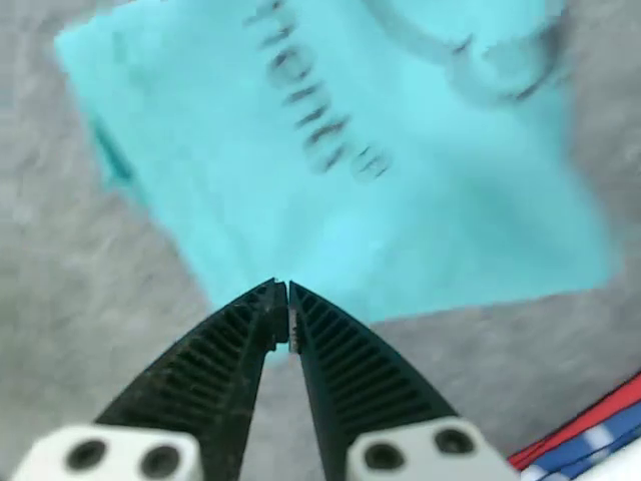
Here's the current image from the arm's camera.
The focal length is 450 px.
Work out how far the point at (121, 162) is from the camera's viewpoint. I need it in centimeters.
approximately 18.6 centimeters

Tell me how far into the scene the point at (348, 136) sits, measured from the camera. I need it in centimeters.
approximately 17.9 centimeters

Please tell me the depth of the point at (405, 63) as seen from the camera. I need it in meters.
approximately 0.168 meters

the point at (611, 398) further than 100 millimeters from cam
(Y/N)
Y

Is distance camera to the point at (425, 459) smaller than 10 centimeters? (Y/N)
Y

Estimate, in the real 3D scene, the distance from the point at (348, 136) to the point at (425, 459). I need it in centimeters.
approximately 12.9 centimeters

